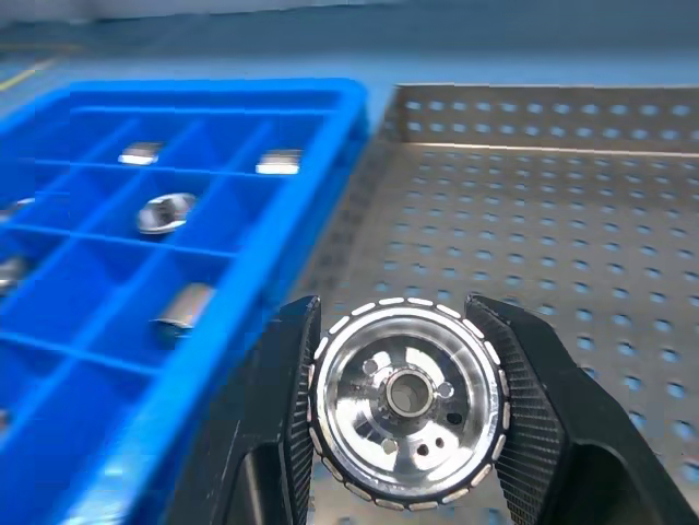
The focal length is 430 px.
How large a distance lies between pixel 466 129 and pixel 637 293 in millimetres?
148

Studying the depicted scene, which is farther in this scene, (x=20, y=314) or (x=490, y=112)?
(x=490, y=112)

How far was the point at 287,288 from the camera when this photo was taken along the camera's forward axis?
19.3 centimetres

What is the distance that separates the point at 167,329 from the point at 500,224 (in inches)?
7.11

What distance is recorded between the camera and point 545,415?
6.3cm

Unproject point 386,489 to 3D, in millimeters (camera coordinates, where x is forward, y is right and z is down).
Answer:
(73, 7, 39)

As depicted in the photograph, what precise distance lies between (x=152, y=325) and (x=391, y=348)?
135 millimetres

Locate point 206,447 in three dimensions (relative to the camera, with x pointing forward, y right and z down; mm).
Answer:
(57, -18, 25)

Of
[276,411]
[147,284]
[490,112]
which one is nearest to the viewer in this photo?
[276,411]

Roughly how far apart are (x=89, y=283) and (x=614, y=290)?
0.256 metres

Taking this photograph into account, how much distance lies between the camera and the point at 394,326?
0.085 metres

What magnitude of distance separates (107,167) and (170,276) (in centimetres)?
11.3

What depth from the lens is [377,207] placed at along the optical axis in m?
0.263

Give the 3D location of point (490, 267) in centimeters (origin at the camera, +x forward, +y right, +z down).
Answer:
(22.4, 7.6, 0.2)

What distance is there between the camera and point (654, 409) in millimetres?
165

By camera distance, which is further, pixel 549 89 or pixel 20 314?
pixel 549 89

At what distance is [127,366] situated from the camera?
0.494ft

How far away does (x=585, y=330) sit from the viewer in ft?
0.627

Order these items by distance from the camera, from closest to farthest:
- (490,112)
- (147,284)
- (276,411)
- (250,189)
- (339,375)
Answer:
(276,411) < (339,375) < (147,284) < (250,189) < (490,112)

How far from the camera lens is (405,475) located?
0.074 m

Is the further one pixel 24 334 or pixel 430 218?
pixel 430 218

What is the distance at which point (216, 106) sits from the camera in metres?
0.283

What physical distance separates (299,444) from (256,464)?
0.012 meters
